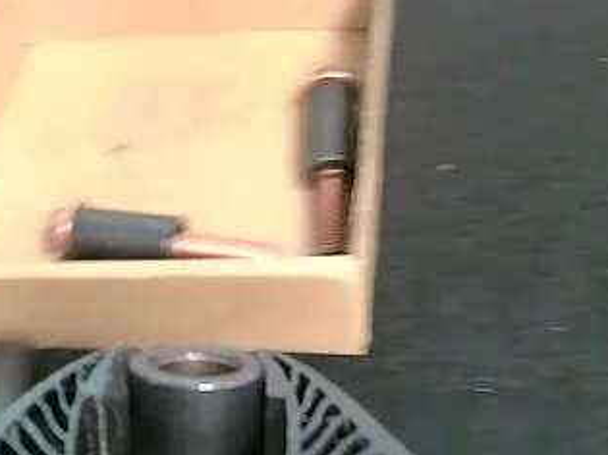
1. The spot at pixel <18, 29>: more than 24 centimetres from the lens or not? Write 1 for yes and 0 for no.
1
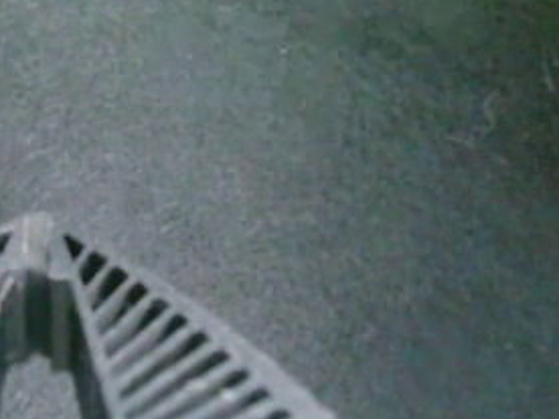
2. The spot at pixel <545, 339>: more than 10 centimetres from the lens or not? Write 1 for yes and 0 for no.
1
